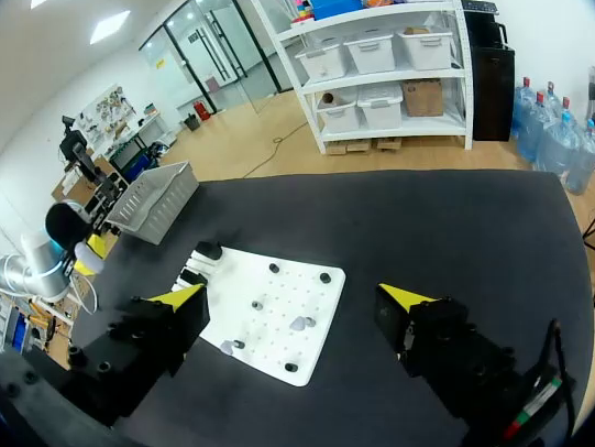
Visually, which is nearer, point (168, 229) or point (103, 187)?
point (168, 229)

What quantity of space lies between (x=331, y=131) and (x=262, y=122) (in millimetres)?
1424

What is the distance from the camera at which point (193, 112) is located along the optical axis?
13.813ft

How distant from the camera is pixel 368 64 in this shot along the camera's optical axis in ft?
3.629

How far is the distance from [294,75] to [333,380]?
159.9 centimetres

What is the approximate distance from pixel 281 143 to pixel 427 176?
204.3 centimetres

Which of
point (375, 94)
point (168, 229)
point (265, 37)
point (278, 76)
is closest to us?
point (168, 229)

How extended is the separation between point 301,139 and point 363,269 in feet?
6.592

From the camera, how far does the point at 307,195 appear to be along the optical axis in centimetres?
41.8

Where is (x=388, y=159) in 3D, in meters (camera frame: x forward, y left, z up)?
(1.506, -0.643, 0.447)

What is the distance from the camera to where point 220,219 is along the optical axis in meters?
0.474

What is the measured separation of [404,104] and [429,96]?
286 mm

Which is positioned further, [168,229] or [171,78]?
[171,78]

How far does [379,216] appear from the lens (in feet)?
1.073

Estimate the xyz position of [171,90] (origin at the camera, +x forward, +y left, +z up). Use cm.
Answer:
(382.5, 272.4, 276.8)

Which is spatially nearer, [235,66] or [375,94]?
[375,94]

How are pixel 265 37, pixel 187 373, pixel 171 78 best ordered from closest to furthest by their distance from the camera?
pixel 187 373 < pixel 265 37 < pixel 171 78

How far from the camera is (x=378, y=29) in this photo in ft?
3.781

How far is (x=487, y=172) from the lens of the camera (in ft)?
0.940

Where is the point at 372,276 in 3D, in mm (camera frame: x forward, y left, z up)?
(276, -93, -68)

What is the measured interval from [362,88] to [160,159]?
12.396 ft

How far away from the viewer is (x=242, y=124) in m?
2.991

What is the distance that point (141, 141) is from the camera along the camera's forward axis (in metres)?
3.328
